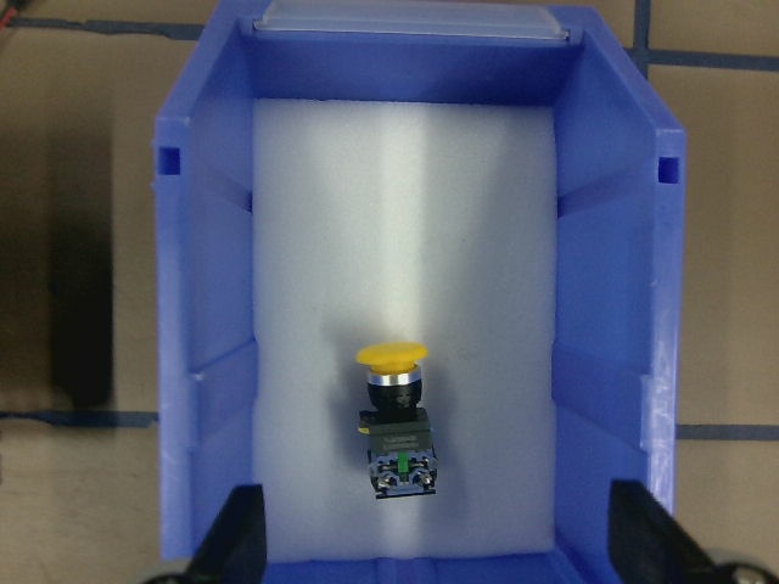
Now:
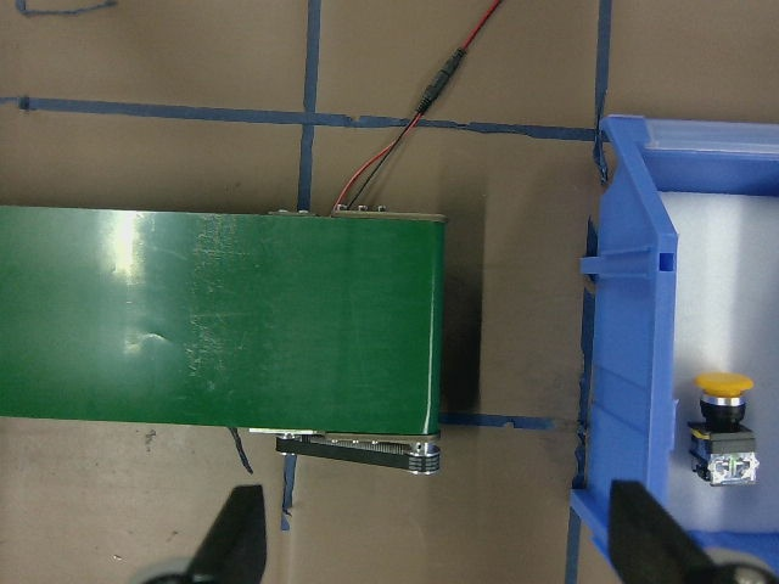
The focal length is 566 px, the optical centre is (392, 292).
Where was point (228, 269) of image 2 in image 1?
out of view
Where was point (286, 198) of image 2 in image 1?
out of view
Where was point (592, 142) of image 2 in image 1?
hidden
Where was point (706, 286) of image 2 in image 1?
[385, 227]
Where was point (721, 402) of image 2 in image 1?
[386, 381]
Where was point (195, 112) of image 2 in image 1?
out of view
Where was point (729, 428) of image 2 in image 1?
[398, 417]
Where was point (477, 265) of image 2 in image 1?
[103, 212]
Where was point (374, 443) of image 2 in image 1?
out of view
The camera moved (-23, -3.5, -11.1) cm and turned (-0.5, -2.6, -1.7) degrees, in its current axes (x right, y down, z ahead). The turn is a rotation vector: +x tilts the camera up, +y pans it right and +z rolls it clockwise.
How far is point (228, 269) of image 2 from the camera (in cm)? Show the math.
In image 1: out of view, so can't triangulate
Estimated depth ≈ 39.8 cm
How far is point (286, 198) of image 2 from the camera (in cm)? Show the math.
In image 1: out of view, so can't triangulate
Estimated depth ≈ 46.6 cm
